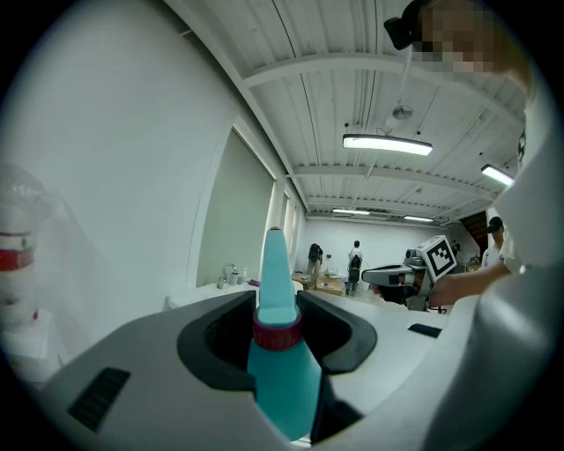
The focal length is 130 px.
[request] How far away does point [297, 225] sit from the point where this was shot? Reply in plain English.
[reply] Maybe 3.98 meters.
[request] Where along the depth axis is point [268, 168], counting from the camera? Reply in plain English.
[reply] Roughly 2.22 meters.
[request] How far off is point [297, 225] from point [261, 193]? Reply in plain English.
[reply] Close to 2.06 meters.
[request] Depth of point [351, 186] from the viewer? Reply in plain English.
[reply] 3.01 meters, roughly.
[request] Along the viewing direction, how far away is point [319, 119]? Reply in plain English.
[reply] That's 1.42 meters.
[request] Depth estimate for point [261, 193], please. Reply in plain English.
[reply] About 2.16 meters from the camera.
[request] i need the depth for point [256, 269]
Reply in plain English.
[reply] The camera is 2.22 meters from point [256, 269].
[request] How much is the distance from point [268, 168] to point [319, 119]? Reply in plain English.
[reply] My estimate is 1.14 meters.
